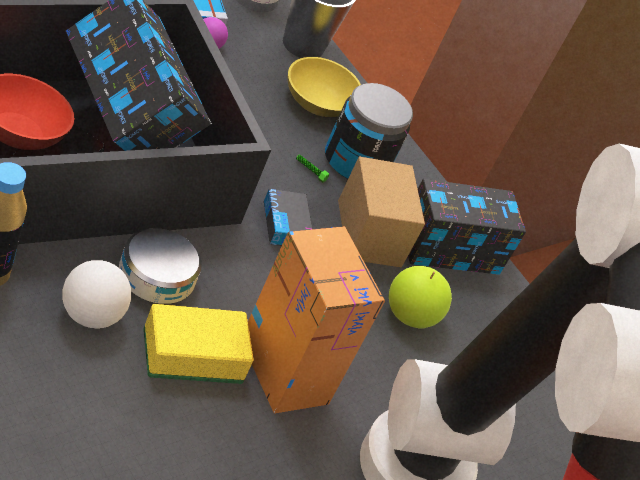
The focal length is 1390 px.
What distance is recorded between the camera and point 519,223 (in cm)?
164.5

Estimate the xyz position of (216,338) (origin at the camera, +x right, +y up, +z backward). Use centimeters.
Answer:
(-10.6, -10.1, -142.3)

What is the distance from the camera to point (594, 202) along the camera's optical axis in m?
1.04

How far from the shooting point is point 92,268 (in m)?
1.40

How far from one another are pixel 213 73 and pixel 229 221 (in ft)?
0.57

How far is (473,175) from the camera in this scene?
9.182 ft

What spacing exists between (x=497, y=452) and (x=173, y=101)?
49.6 cm

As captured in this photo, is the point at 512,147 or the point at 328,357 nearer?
the point at 328,357

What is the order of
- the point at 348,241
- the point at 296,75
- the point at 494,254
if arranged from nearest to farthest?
1. the point at 348,241
2. the point at 494,254
3. the point at 296,75

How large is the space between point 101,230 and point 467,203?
0.43 m

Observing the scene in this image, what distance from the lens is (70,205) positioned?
1464mm

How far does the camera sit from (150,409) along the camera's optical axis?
1387 millimetres

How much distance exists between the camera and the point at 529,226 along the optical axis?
3.06 m

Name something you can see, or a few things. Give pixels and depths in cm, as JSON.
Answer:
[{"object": "can", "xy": [160, 265], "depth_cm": 147.5}, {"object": "box", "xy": [137, 77], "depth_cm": 150.5}]

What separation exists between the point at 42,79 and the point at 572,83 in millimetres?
1304

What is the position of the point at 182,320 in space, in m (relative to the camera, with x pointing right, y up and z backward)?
(-0.141, -0.082, -1.425)

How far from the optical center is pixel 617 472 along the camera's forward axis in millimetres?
963

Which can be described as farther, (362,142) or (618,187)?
(362,142)
